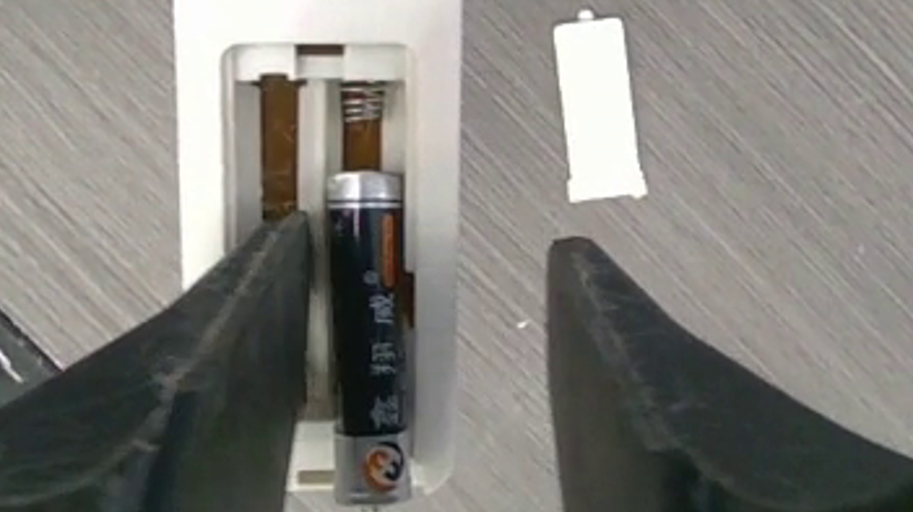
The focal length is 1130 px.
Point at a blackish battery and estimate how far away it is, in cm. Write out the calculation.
Position in the image: (360, 193)
Opposite edges: (363, 172), (376, 502)
Size in the image = √((376 - 363)² + (502 - 172)²) = 330 px
Physical size ≈ 4.4 cm
Depth = focal length × physical size / size in the image = 1130 × 4.4 / 330 = 15.1 cm
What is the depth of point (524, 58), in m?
0.391
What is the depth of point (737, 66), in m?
0.393
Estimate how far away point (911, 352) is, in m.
0.402
